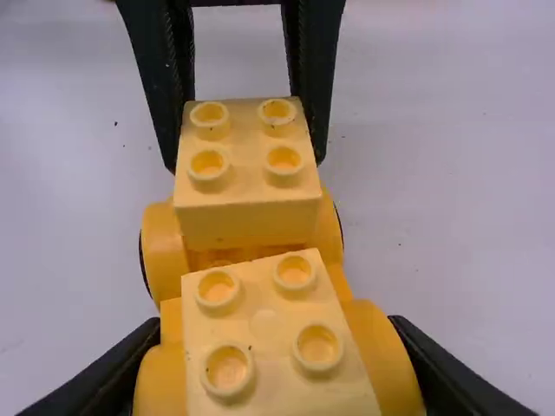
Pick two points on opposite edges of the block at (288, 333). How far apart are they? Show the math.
Real size ≈ 3.3 cm
Edges: (183, 338), (350, 331)
Size in the image = sqrt((350 - 183)^2 + (338 - 331)^2) = 167 px
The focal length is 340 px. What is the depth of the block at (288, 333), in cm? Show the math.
Depth = focal length * real size / size in the image = 340 * 3.3 / 167 = 6.7 cm
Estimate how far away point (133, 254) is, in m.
0.129
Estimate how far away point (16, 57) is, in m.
0.258
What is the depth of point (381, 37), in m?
0.276
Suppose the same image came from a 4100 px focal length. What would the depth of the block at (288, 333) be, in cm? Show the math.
Depth = focal length * real size / size in the image = 4100 * 3.3 / 167 = 81.0 cm
